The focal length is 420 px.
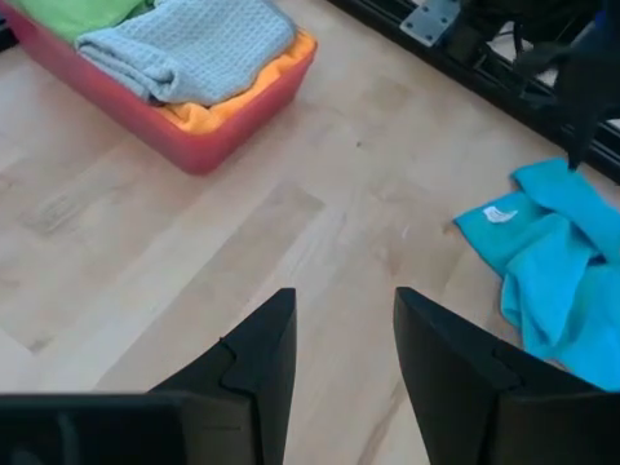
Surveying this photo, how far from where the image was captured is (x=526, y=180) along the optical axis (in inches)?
18.78

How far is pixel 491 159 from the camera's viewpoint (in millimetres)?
496

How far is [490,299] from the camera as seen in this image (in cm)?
40.2

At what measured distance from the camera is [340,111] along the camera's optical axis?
1.564ft

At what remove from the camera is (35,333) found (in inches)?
11.81

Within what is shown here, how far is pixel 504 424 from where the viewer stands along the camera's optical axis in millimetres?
58

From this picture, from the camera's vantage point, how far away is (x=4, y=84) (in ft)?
1.29

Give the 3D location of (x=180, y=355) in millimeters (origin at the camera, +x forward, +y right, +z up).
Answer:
(315, -98, -93)

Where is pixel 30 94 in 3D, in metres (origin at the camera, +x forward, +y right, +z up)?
(0.396, -0.267, 0.131)

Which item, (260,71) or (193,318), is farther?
(260,71)

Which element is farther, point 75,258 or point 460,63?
point 460,63

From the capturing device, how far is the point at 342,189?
42.6 centimetres

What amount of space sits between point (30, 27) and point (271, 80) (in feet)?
0.72

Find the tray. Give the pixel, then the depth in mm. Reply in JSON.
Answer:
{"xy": [196, 142], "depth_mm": 343}

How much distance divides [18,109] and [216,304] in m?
0.26

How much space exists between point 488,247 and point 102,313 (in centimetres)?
36.2

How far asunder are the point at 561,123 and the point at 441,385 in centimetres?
55.4

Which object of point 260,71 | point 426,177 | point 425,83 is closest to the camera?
point 260,71
